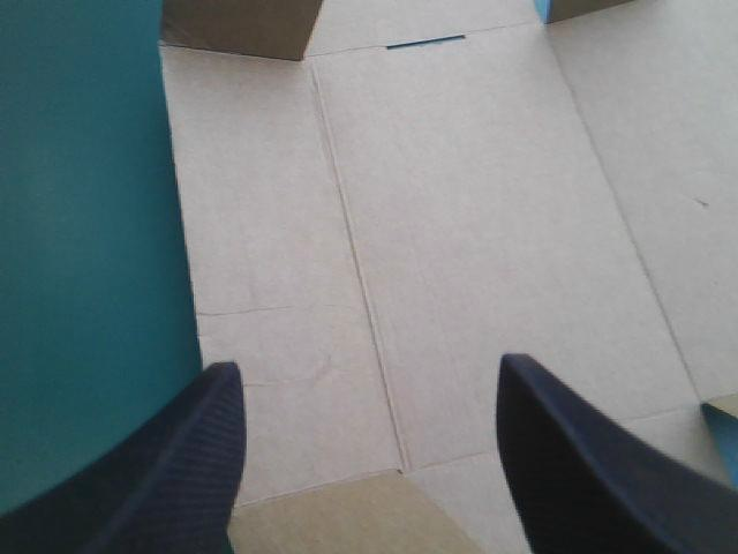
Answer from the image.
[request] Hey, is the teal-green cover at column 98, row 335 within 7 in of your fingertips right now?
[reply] No
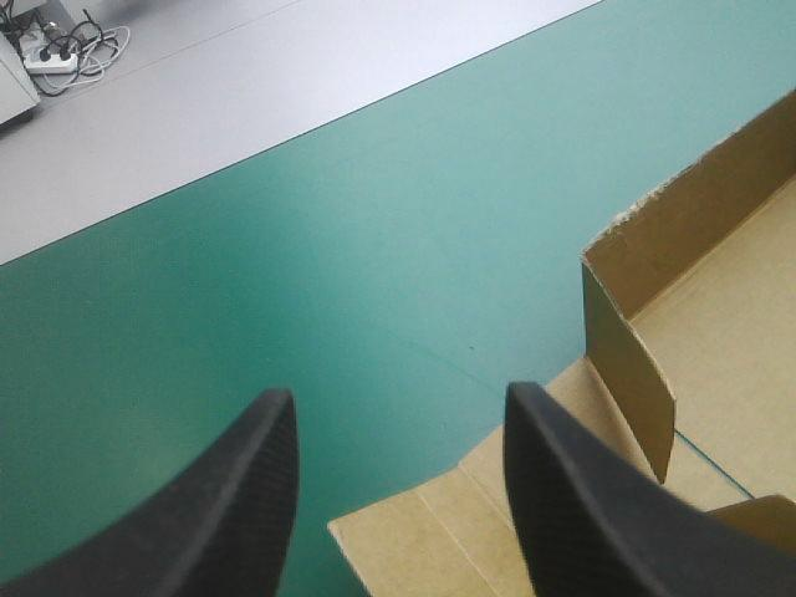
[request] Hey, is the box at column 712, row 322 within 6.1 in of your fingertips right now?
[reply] No
